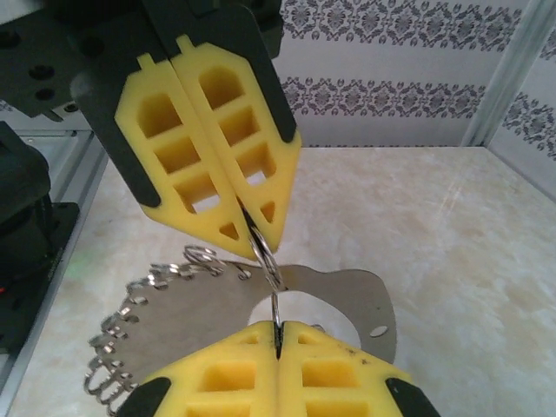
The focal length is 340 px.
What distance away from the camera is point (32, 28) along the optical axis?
0.277 feet

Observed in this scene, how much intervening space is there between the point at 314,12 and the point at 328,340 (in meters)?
0.58

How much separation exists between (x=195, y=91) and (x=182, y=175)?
2.3 centimetres

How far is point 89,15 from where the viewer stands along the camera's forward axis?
0.09 meters

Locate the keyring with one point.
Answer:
(268, 264)

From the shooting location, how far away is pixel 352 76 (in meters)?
0.62

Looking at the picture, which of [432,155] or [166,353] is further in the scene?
[432,155]

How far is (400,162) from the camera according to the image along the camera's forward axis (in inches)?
24.08

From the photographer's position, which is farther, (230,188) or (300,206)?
(300,206)

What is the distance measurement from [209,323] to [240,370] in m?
0.05

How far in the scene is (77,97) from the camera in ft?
0.28

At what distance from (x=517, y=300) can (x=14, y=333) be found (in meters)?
0.51

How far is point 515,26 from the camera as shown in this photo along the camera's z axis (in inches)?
23.99

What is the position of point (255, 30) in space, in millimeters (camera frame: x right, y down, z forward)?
(-6, -49, 92)

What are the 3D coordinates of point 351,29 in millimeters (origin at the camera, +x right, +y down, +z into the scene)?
(123, -306, 569)

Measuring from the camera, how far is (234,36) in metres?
0.09

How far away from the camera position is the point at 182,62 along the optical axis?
0.09 metres

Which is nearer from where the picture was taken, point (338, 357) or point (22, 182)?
point (338, 357)
